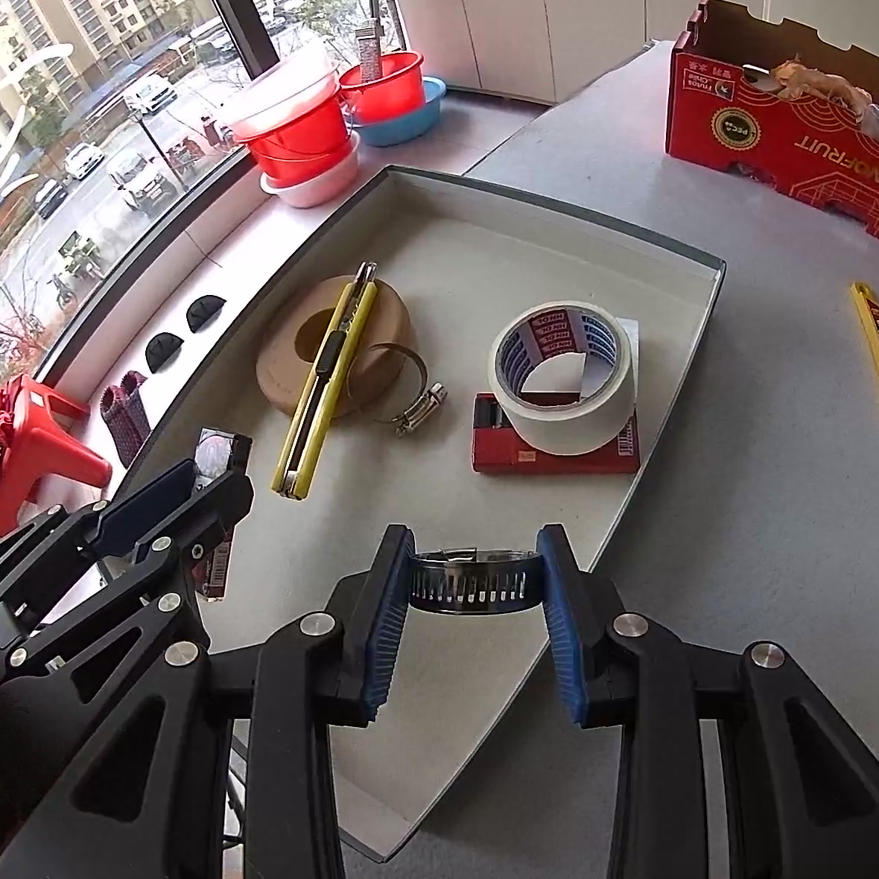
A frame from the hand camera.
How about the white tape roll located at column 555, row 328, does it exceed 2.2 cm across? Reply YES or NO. YES.
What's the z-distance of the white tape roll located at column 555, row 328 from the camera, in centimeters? 17.8
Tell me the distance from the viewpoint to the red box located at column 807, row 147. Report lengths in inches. 7.9
